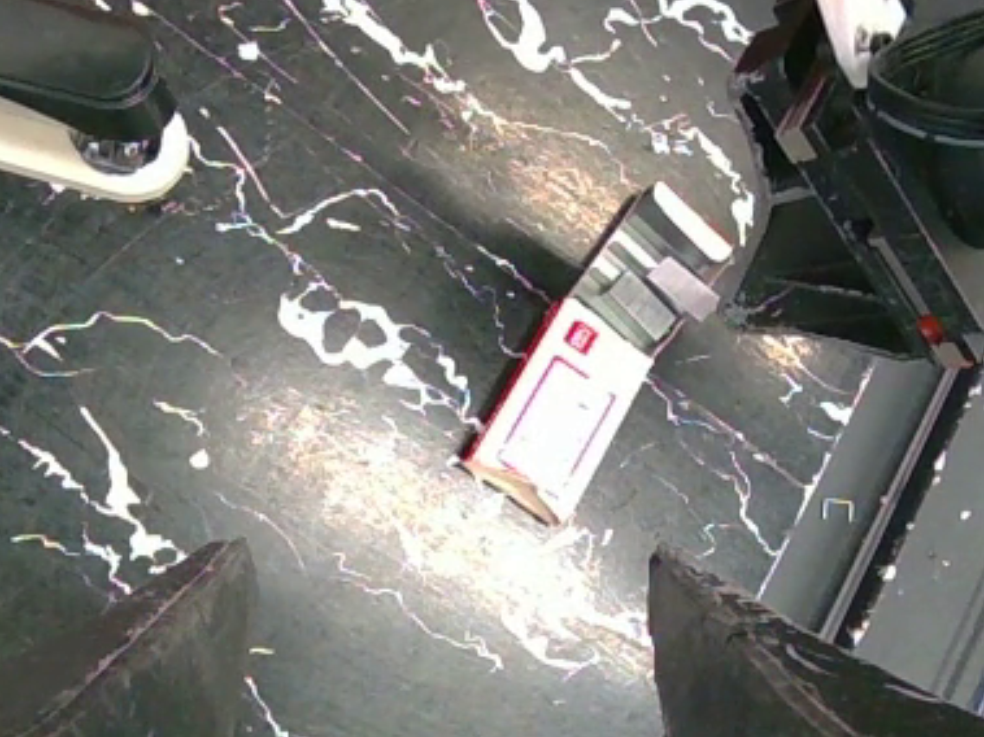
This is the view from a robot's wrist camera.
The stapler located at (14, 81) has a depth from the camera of 0.259 meters.
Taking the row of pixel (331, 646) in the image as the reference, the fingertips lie above it.
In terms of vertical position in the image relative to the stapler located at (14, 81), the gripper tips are further down.
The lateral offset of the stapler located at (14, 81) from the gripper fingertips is 0.114 meters to the left.
